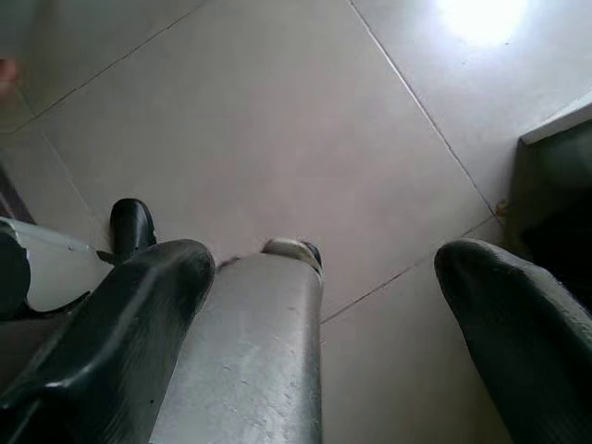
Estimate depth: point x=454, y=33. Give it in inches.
25.0 in

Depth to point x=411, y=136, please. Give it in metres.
0.639 m

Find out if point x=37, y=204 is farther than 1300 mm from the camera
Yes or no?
no

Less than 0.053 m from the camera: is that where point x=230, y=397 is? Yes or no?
no

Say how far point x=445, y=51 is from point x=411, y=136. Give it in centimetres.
15.5 cm

